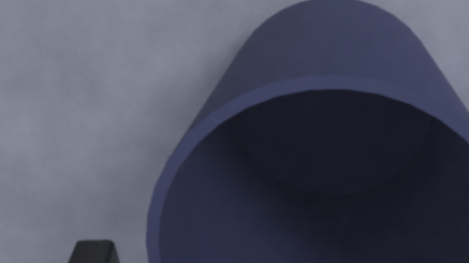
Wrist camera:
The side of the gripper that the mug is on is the right.
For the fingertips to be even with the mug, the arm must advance 70 mm.
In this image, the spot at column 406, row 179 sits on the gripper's right.
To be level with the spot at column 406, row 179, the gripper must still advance 66 mm.
